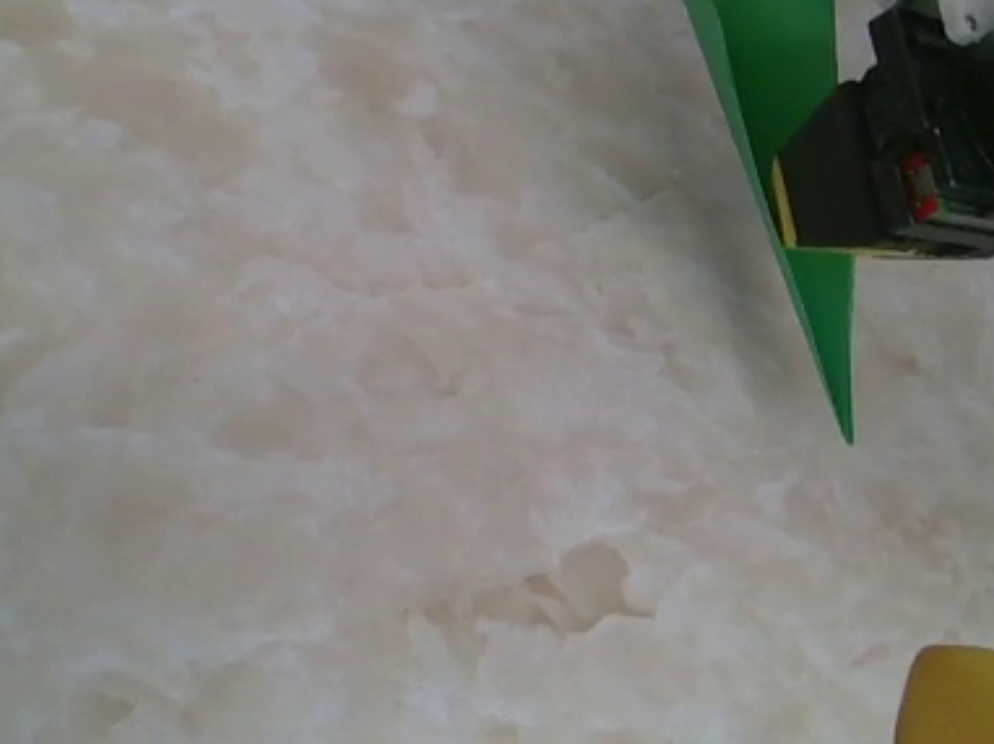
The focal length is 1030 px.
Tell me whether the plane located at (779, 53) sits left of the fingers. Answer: no
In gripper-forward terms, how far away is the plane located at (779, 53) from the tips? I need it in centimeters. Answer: 34.0 centimeters
